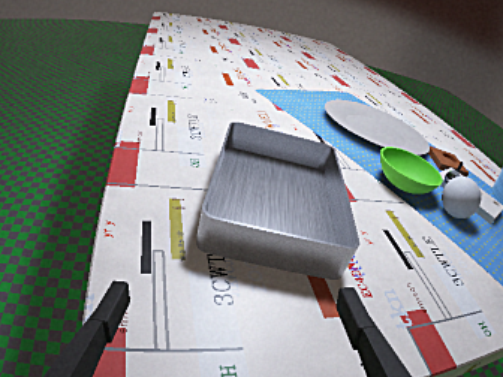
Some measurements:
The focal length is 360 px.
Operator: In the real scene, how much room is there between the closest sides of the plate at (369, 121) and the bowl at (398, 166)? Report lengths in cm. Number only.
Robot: 3.2
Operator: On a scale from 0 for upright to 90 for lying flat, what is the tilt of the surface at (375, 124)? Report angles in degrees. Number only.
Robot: 88
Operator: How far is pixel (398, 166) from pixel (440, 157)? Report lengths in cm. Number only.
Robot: 14.7
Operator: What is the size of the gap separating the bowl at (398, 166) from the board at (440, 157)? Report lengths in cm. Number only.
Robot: 9.6
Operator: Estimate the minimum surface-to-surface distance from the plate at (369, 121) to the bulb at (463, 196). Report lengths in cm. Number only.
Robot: 7.9
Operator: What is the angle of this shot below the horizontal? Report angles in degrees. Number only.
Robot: 33
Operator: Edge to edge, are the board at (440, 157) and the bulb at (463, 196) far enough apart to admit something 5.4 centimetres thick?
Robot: yes
